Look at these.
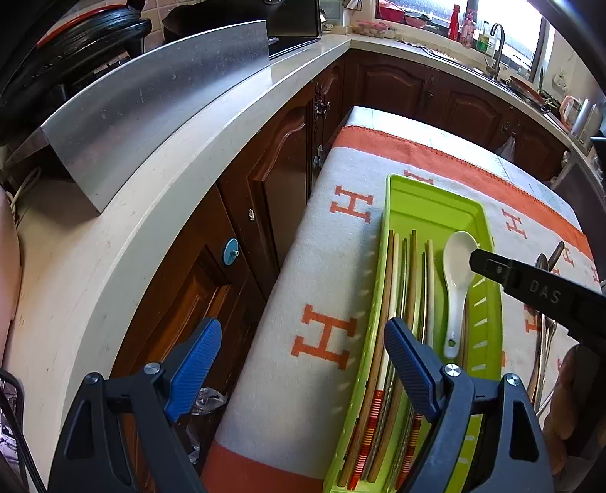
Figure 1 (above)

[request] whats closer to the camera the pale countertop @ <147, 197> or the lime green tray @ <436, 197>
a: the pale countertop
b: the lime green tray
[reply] a
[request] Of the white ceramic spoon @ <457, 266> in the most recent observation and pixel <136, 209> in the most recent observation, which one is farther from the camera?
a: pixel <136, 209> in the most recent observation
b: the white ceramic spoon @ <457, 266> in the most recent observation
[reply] b
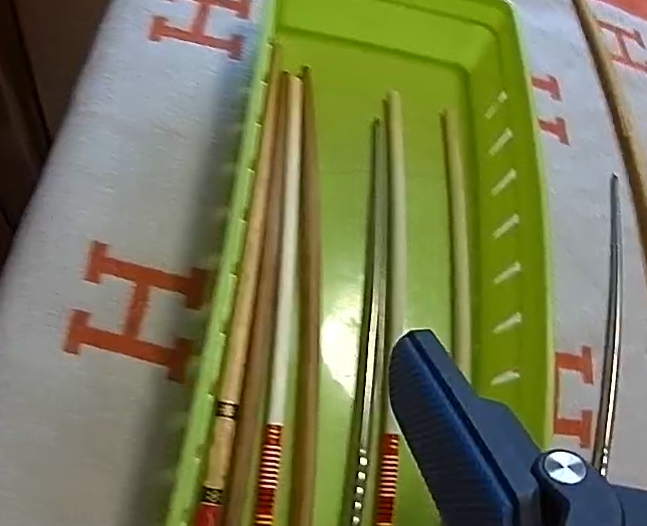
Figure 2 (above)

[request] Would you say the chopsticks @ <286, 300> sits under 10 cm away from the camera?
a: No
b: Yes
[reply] a
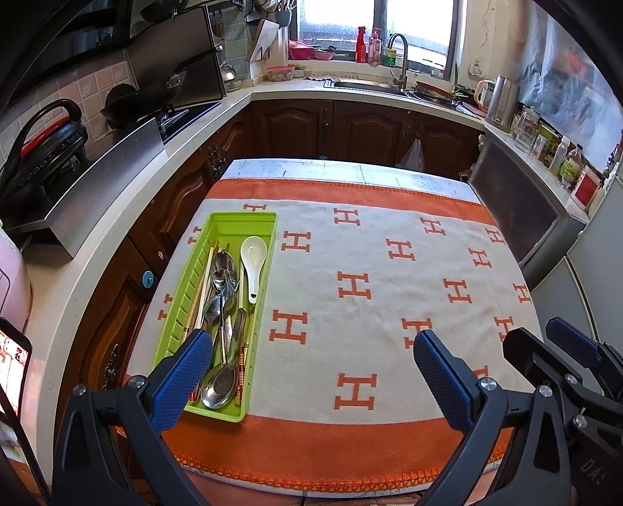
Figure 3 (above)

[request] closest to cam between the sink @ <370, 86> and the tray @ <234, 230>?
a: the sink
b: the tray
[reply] b
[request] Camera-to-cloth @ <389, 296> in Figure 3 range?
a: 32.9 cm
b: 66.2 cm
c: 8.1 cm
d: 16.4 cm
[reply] a
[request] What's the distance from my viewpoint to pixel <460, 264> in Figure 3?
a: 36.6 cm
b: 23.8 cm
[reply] a
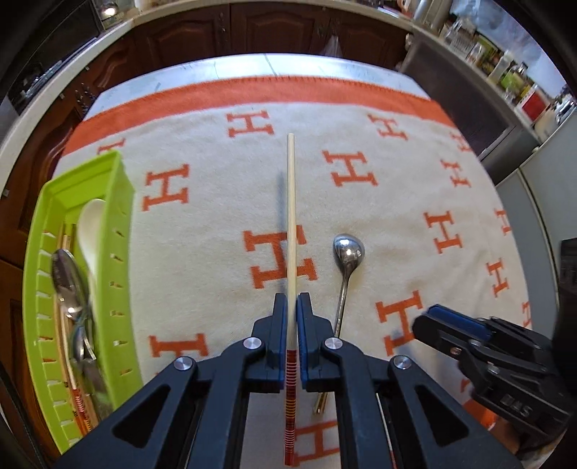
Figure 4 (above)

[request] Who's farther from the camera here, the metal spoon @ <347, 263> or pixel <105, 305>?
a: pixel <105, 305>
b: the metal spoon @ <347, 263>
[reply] b
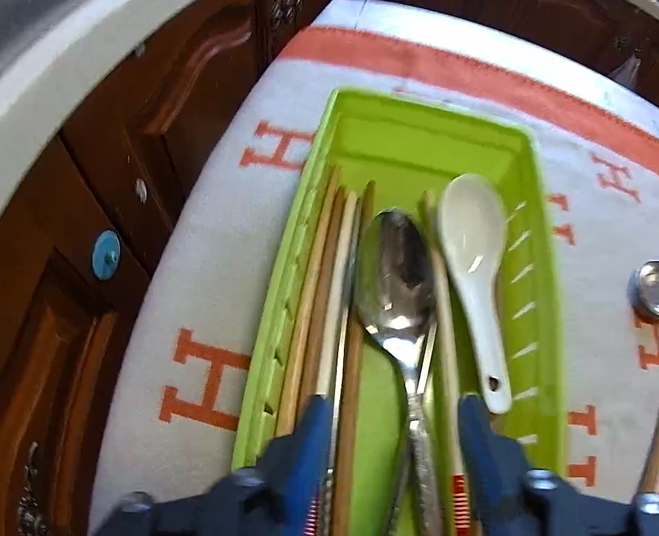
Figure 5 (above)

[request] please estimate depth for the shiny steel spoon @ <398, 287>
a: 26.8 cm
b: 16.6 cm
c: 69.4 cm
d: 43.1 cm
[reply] b
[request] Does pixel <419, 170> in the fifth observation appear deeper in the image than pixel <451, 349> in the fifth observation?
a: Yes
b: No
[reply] a
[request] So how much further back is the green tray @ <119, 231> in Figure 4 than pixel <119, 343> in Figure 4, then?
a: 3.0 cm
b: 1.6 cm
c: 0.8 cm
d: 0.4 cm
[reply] a
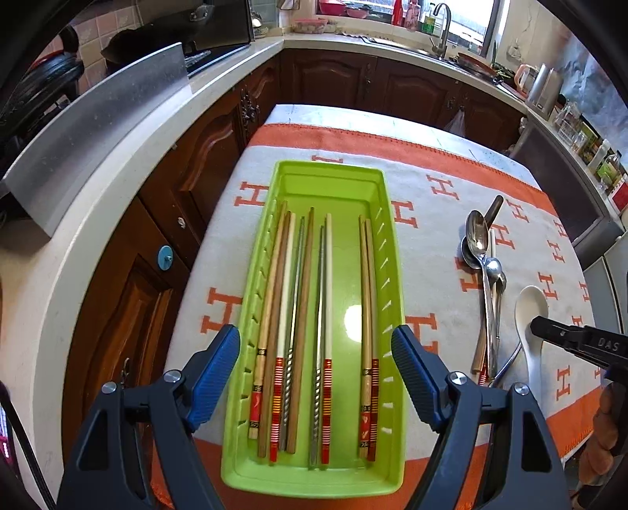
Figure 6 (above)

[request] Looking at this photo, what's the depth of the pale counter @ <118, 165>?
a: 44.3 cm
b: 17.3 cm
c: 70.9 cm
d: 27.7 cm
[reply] b
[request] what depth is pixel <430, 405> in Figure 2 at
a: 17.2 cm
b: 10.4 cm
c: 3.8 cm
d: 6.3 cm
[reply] b
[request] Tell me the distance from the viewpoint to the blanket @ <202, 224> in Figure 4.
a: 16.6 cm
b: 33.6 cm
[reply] a
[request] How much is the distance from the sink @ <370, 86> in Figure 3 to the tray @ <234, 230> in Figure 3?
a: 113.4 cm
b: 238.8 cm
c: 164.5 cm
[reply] a
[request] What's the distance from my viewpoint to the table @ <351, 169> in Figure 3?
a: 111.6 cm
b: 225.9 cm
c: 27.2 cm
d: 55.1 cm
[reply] d
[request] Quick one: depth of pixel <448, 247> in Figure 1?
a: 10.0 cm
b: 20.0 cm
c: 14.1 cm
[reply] b
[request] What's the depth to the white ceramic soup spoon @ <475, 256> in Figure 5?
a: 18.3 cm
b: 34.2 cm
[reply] a
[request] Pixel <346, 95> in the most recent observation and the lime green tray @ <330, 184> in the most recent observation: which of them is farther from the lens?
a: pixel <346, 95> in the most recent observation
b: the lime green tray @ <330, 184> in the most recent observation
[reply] a
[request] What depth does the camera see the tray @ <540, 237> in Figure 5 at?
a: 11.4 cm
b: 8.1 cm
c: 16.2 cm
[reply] c
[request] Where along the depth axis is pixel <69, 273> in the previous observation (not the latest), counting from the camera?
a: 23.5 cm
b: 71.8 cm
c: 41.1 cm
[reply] a
